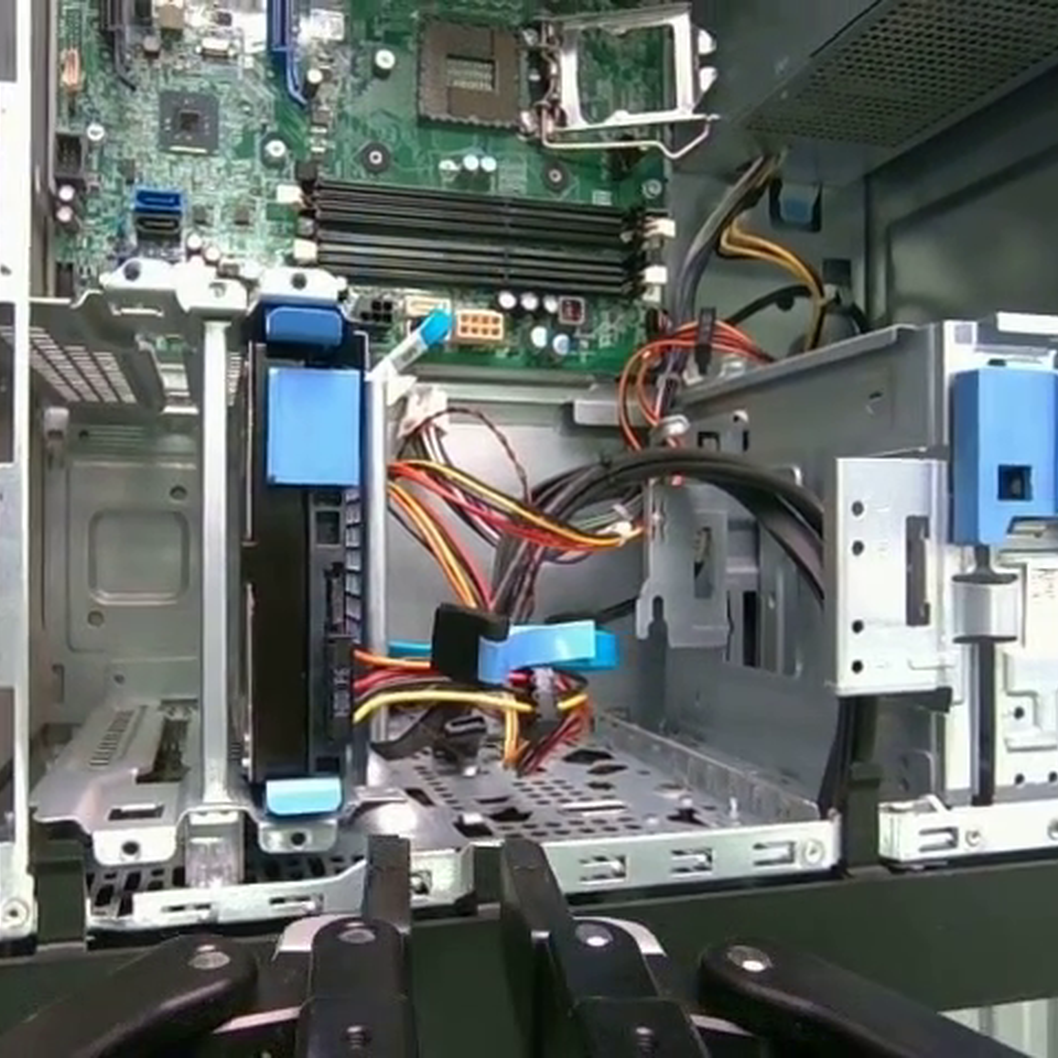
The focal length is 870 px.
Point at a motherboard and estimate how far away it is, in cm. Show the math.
Pixel: (351, 137)
Edges: (51, 174), (666, 188)
Apparent span = √((666 − 51)² + (188 − 174)²) = 615 px
Real span ≈ 24.8 cm
Distance from the camera = focal length × real span ÷ apparent span = 870 × 24.8 ÷ 615 = 35.1 cm
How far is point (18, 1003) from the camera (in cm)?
16.9
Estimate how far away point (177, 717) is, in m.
0.316
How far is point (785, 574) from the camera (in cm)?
37.0
